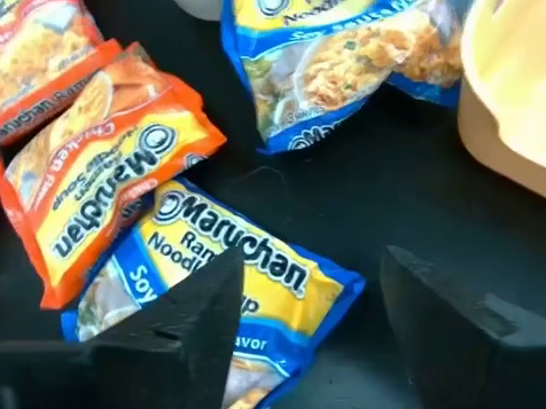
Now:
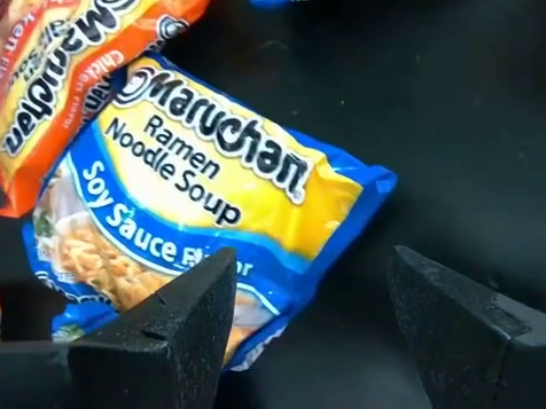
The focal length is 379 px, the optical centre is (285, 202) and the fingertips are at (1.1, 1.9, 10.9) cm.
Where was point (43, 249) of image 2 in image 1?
[85, 335]
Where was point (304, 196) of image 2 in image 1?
[304, 292]
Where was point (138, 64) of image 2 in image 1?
[167, 187]
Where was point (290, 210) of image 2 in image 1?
[295, 302]
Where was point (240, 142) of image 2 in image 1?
[256, 254]
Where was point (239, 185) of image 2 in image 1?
[257, 285]
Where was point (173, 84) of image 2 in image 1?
[201, 207]
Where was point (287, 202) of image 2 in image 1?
[292, 297]
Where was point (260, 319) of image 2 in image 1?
[275, 381]
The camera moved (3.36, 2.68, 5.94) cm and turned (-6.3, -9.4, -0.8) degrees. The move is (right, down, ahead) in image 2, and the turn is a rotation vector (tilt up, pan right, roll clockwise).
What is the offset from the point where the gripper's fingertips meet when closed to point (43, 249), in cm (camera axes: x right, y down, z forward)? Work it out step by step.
Match in image 1: (85, 335)
Lens distortion: small
Corrected for the turn = (85, 335) rotated by (6.3, 9.4, 0.8) degrees = (162, 280)
Parallax in x = 162 - 43 = 119 px
Pixels from centre = 162 - 285 = -123 px
Depth = (focal length × move right - pixels from centre × move ahead) / parallax = (379 × 3.36 - (-123) × 5.94) / 119 = (1273.44 - (-730.62)) / 119 = 2004.06 / 119 = 16.8 cm
Right of the camera ≈ -10.9 cm
Down from the camera ≈ 2.1 cm
From the fingertips = (right, down, depth) - fingertips = (-10.9, 2.1, 16.8) - (1.1, 1.9, 10.9) = (-12.0, 0.2, 5.9) cm
Between the fingers? no
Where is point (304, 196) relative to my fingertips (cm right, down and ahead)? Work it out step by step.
Match in image 1: (304, 292)
Lens distortion: small
Corrected for the turn = (304, 292) rotated by (6.3, 9.4, 0.8) degrees = (365, 251)
Parallax in x = 365 - 304 = 61 px
Pixels from centre = 365 - 285 = 80 px
Depth = (focal length × move right - pixels from centre × move ahead) / parallax = (379 × 3.36 - 80 × 5.94) / 61 = (1273.44 - 475.2) / 61 = 798.24 / 61 = 13.1 cm
Right of the camera = (x - centre x) × depth / focal length = (304 - 285) × 13.1 / 379 = 0.7 cm
Down from the camera = (y - centre y) × depth / focal length = (196 - 202) × 13.1 / 379 = -0.2 cm
From the fingertips = (right, down, depth) - fingertips = (0.7, -0.2, 13.1) - (1.1, 1.9, 10.9) = (-0.4, -2.1, 2.2) cm
Between the fingers? no
